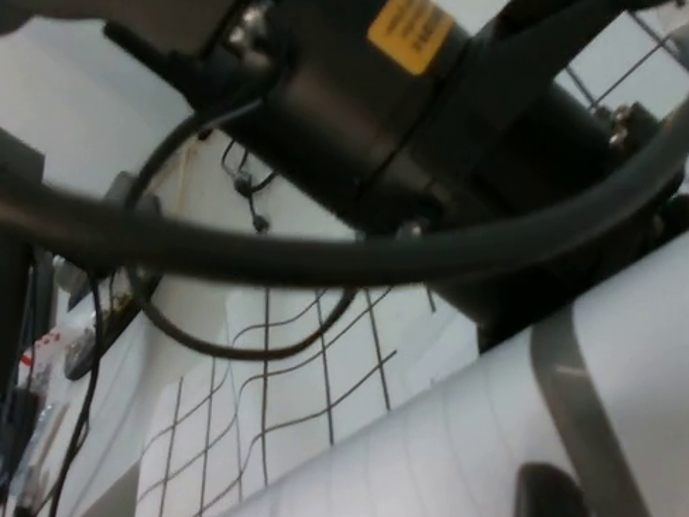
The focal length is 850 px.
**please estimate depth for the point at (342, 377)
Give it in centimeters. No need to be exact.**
The depth is 41 cm.

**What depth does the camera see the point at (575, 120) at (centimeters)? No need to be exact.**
I'd estimate 21 cm.

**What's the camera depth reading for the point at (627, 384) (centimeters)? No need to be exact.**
Approximately 13 cm.

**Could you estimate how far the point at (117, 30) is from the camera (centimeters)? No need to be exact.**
I'd say 19 cm.

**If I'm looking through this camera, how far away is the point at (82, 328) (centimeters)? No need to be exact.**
It's 74 cm away.

